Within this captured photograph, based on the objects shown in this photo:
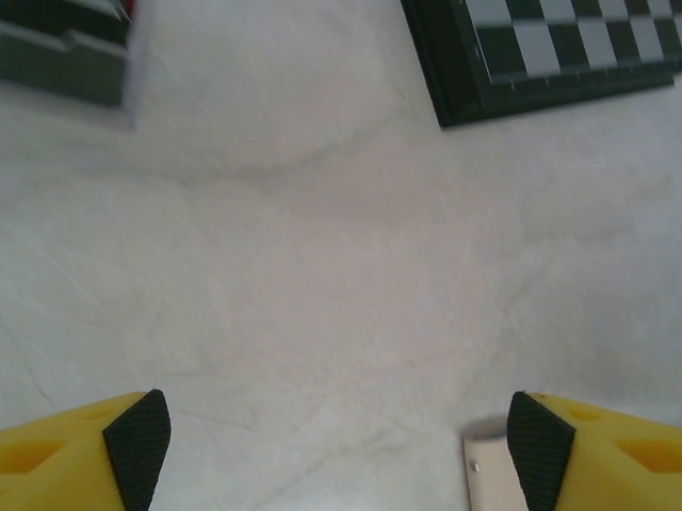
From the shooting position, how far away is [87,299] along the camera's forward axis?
20.7cm

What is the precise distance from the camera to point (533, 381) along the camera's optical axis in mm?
328

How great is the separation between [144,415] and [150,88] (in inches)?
8.13

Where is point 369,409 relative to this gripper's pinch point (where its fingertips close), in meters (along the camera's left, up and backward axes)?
(-0.021, -0.062, -0.173)

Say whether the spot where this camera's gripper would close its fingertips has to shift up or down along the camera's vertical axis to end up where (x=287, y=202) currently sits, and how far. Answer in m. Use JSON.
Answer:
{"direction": "up", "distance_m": 0.069}

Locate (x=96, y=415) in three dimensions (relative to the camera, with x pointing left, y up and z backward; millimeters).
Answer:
(44, -29, -76)

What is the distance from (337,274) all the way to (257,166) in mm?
83

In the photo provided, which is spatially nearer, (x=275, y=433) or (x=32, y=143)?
(x=32, y=143)

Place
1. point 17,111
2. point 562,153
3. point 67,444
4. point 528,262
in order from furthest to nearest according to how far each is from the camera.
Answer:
point 562,153, point 528,262, point 17,111, point 67,444

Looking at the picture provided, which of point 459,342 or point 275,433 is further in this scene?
point 459,342

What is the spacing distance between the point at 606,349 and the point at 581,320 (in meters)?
0.041

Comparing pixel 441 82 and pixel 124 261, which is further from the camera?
pixel 441 82

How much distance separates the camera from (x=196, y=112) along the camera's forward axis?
0.793ft

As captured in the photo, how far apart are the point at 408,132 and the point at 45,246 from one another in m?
0.236

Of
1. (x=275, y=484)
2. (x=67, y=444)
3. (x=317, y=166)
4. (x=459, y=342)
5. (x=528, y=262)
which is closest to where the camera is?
(x=67, y=444)

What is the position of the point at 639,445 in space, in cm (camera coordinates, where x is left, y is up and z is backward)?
(-5.1, -3.1, -6.9)

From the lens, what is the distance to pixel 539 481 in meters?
0.080

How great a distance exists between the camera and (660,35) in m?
0.393

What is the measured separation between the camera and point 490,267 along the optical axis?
1.059 feet

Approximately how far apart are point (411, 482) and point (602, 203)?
30.8 centimetres

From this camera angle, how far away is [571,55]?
0.332m

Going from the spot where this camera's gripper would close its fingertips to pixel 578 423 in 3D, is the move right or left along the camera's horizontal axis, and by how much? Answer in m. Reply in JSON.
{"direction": "right", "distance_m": 0.042}

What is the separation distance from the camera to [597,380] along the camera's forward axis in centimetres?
36.0

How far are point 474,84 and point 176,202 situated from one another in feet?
0.690

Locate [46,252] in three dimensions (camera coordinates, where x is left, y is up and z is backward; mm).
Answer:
(141, 2, -202)

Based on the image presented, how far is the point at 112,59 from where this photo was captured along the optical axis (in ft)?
0.607

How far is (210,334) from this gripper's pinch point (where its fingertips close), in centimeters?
15.4
